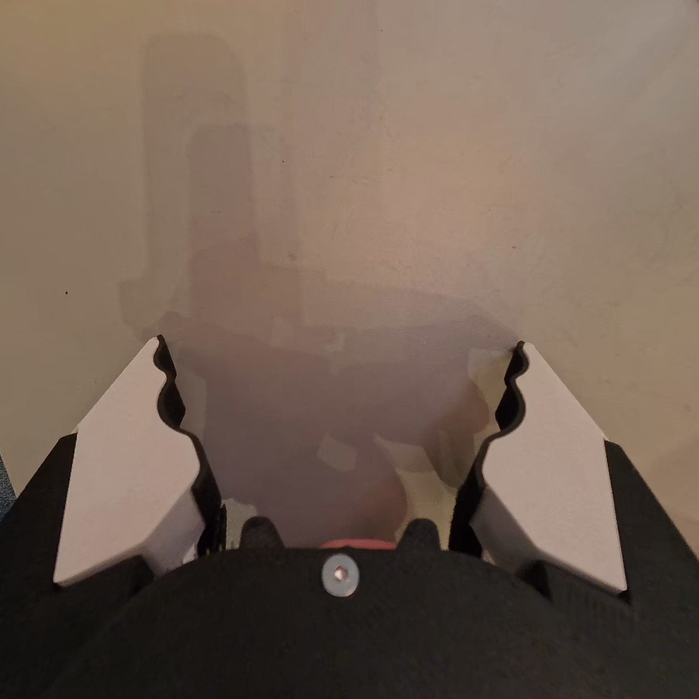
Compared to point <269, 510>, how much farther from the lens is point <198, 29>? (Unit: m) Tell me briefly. by 0.039 meters
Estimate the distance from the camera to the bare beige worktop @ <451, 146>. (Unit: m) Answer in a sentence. It's roughly 0.159 meters from the lens.
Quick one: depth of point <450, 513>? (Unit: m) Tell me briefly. Somewhere near 0.130 meters.
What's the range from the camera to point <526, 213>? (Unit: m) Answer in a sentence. It's 0.154 meters away.
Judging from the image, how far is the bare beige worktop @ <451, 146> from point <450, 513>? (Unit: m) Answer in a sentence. The distance is about 0.170 meters.
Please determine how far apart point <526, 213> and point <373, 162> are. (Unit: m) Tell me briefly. 0.077 meters
